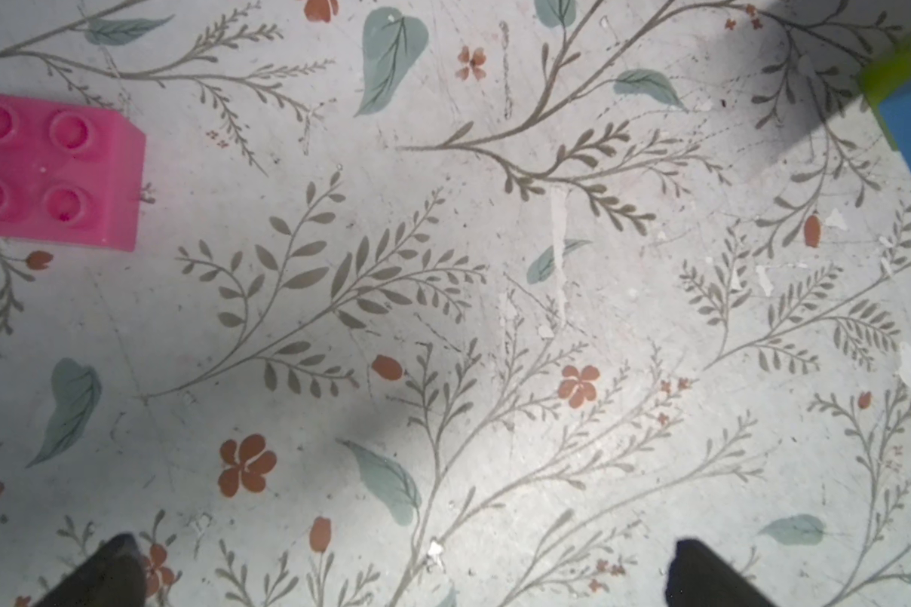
TCP lateral offset to the pink lego brick located at (56, 157) (centimetres; use signs: + is right) = -8.8
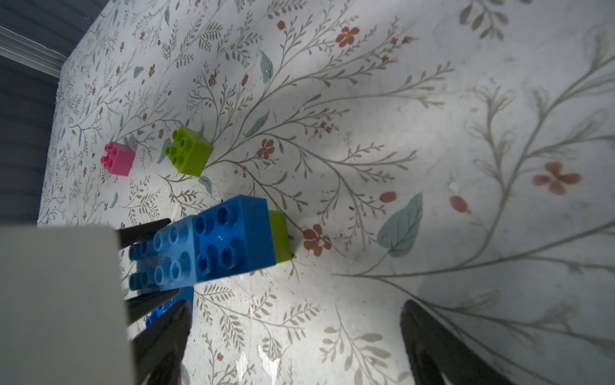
TCP lateral offset to the small blue brick located at (218, 243) (centimetres; use signs: + is right) = -3.7
